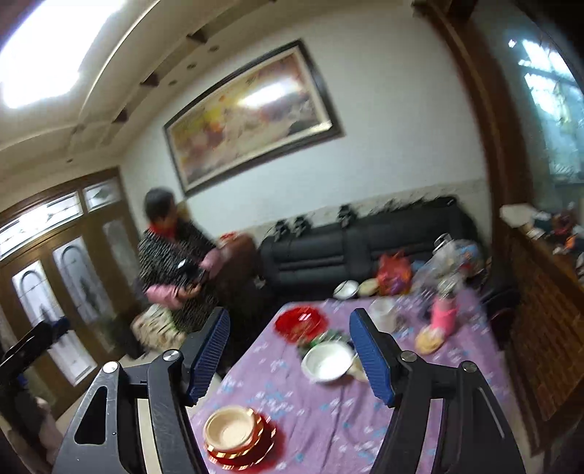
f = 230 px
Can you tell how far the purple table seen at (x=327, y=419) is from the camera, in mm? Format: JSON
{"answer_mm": 468}
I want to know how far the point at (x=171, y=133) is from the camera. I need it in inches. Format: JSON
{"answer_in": 85.3}
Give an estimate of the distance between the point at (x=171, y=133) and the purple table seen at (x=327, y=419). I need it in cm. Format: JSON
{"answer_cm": 294.9}
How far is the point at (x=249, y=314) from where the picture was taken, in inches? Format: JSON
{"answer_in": 65.8}
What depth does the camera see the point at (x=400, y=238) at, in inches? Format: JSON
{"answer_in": 59.4}
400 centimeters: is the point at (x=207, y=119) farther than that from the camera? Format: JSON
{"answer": false}
